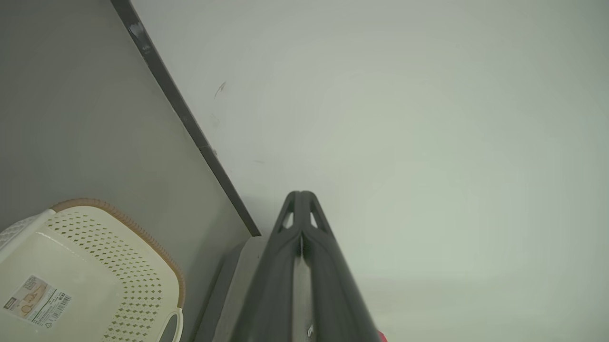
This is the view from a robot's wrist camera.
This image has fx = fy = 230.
From the camera, the spot at x=356, y=174 is more distant than the spot at x=242, y=45 by 8 in.
The spot at x=107, y=317 has a depth from the camera of 18 in.
The depth of the spot at x=439, y=15 is 21 in.
From the lens, the spot at x=80, y=28 is about 19 in away.
The range from the camera to the spot at x=378, y=94 is 26 in.
In camera coordinates, the spot at x=221, y=163 has a depth of 33 in.
